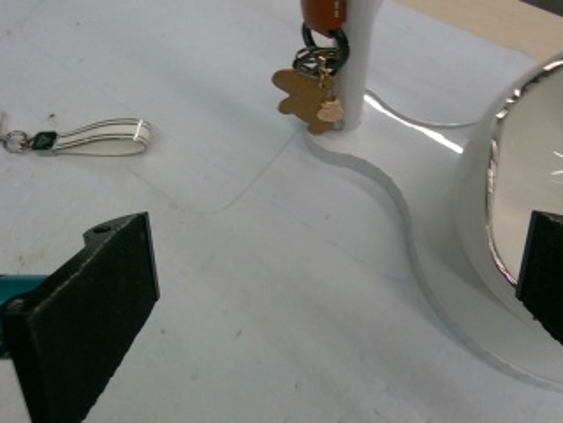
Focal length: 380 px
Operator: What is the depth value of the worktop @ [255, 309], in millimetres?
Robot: 221 millimetres
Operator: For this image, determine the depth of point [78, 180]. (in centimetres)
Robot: 27 centimetres
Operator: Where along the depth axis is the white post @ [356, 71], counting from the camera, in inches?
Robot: 8 inches
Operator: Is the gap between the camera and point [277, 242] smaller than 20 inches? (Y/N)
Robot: Y
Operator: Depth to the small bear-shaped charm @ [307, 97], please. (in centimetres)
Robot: 22 centimetres
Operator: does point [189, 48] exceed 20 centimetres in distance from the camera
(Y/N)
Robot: Y
